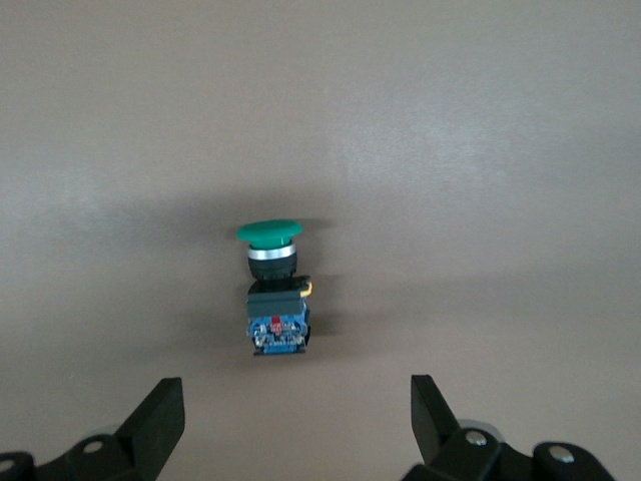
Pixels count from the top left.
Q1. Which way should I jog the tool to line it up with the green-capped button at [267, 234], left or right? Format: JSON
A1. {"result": "left"}

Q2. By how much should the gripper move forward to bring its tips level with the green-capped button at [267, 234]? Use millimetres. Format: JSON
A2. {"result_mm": 68}

